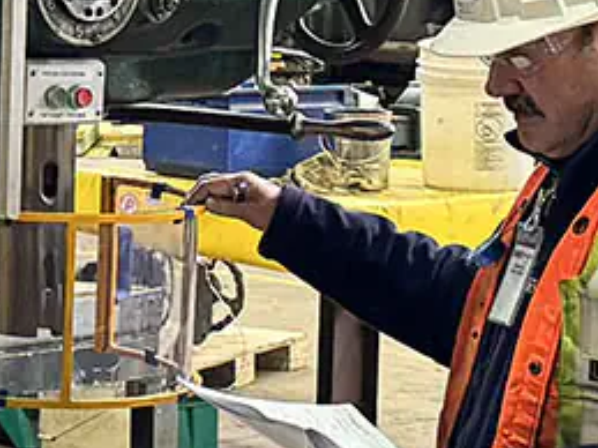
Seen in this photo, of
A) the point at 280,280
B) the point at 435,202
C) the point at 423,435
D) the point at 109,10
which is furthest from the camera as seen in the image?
the point at 280,280

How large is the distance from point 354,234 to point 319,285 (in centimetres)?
7

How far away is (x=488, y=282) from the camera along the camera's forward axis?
8.05 ft

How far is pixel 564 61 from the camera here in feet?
7.41

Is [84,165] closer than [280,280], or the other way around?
[84,165]

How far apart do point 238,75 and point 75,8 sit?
30cm

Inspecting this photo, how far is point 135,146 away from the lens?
266 inches

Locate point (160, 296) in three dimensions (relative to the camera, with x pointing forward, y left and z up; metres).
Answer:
(2.79, 0.15, -0.08)

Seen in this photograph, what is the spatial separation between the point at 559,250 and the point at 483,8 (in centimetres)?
23

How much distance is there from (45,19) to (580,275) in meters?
0.52

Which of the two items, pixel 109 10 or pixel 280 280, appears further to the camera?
pixel 280 280

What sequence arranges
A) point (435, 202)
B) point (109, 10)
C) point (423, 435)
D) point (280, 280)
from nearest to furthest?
point (109, 10) < point (435, 202) < point (423, 435) < point (280, 280)

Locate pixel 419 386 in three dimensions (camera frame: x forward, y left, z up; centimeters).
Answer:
(726, -34, -46)

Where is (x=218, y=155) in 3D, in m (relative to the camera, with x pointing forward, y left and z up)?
(5.71, 0.18, 0.15)

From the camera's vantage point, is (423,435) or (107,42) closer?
(107,42)

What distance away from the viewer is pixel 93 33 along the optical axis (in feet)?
6.81

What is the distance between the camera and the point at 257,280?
914 cm

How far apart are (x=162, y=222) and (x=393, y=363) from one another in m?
5.08

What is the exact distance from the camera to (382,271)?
2.65 metres

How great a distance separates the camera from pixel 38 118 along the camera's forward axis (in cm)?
207

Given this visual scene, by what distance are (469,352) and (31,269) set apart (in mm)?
434

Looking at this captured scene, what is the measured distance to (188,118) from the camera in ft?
8.01

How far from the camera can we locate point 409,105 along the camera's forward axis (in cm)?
831
